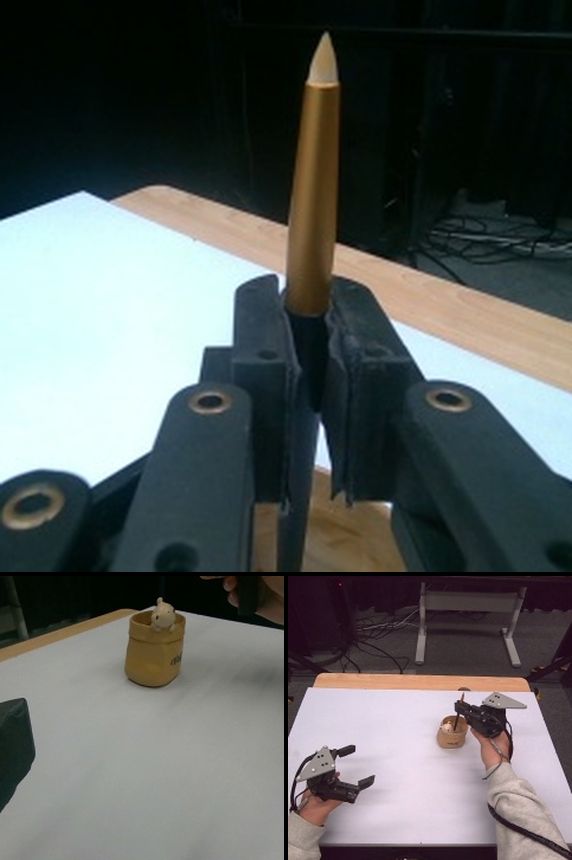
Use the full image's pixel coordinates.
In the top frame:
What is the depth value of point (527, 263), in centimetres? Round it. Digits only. 171
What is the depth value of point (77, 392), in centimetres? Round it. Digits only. 31
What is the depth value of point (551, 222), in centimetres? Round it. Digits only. 189
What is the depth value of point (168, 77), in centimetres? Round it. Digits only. 133
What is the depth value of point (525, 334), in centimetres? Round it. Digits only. 37
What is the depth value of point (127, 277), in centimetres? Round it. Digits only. 42
